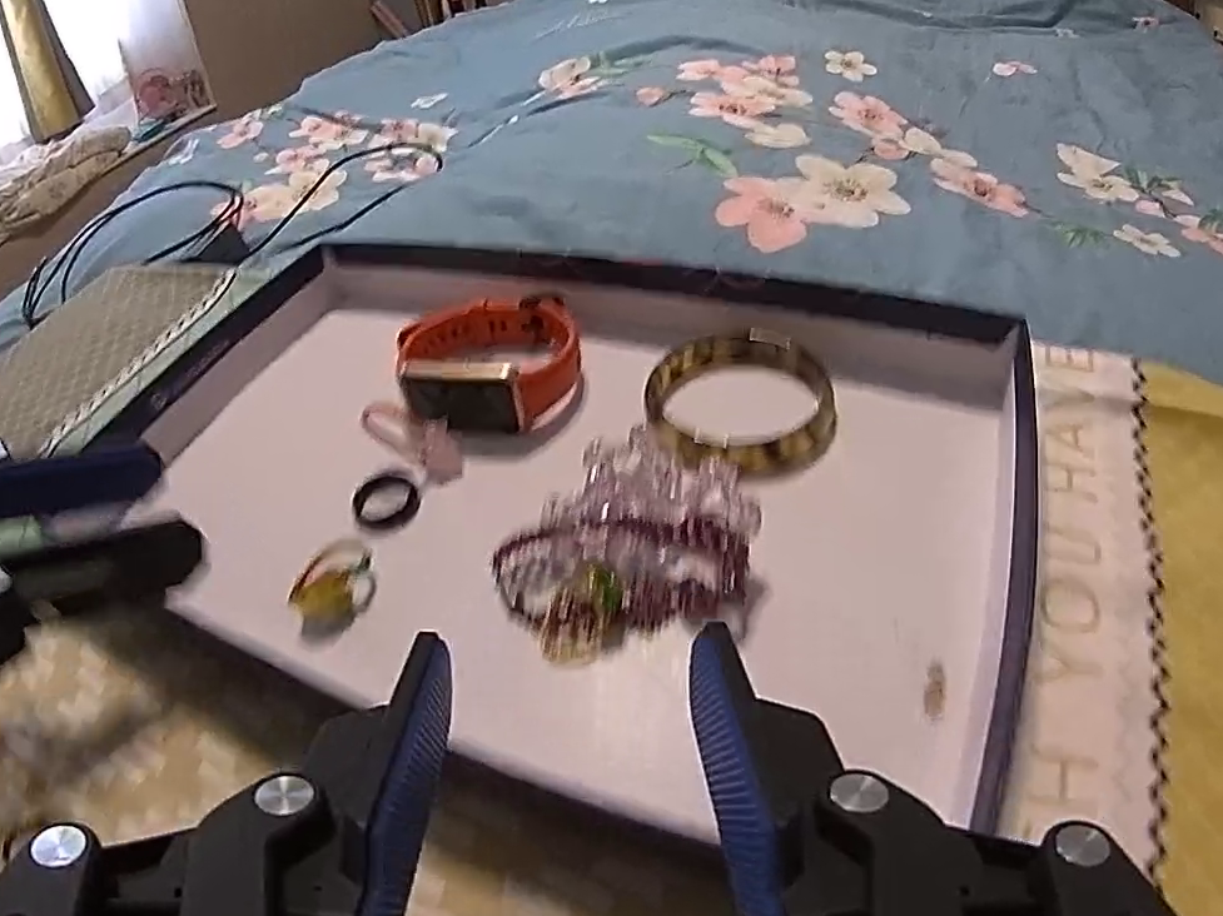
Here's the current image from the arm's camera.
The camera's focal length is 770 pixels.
Is the orange watch thinner than 3 cm across? Return JSON.
Answer: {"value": false}
To get to the tray near (891,559), must the orange watch move right or left in the picture? Return JSON.
Answer: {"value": "right"}
Image-space vertical direction of the tray near (891,559) relative to the orange watch: up or down? Return JSON.
Answer: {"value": "down"}
